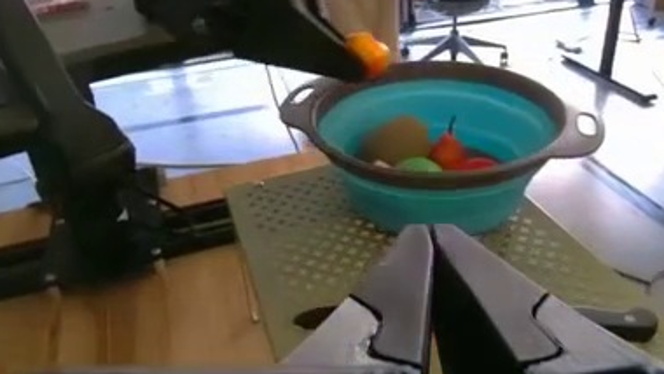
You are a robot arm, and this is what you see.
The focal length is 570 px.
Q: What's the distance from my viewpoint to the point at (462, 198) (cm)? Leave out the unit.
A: 36.6
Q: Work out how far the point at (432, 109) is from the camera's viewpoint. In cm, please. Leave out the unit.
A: 50.6
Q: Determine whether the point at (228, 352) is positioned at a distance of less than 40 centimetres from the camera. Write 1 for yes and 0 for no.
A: 0
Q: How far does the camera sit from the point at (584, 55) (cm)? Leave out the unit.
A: 336.8
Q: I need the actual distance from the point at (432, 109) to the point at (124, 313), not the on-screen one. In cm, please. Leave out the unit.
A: 37.4
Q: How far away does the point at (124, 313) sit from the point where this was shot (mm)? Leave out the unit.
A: 605
